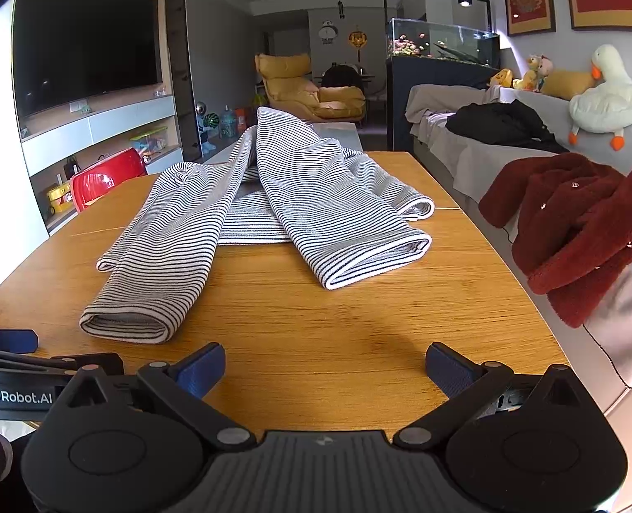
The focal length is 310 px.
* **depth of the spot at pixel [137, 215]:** 326 mm
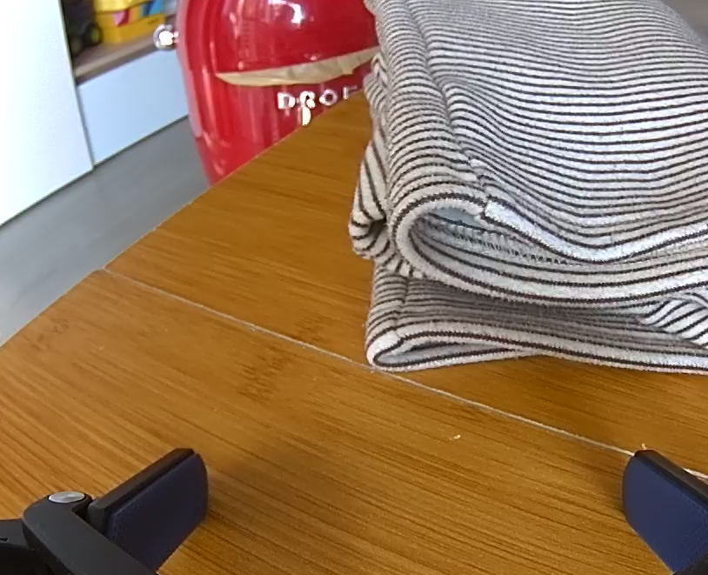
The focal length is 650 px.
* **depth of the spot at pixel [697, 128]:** 188 mm
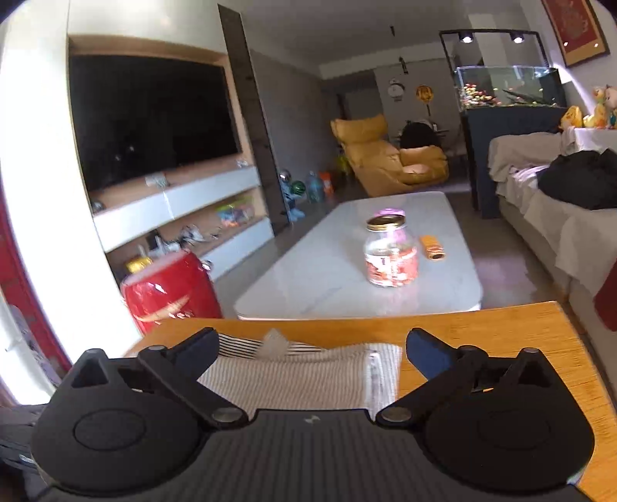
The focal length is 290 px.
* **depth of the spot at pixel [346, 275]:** 725 mm
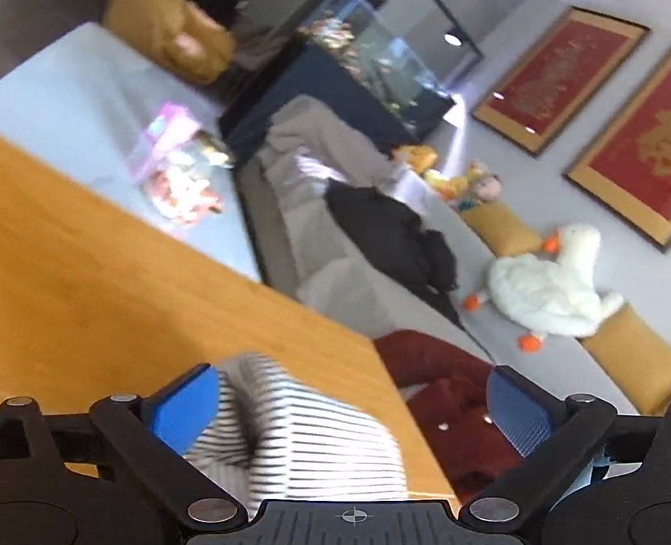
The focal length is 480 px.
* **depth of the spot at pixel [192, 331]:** 383 mm
